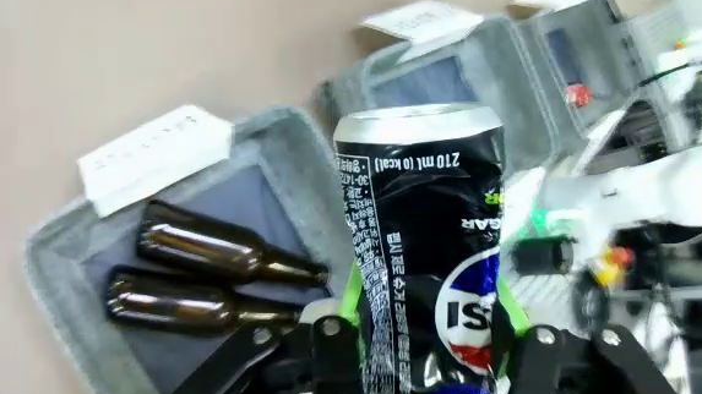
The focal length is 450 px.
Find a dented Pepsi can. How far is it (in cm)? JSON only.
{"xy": [420, 168], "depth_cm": 11.3}
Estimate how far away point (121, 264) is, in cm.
35.7
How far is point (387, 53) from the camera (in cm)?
45.5
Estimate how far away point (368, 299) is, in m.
0.128
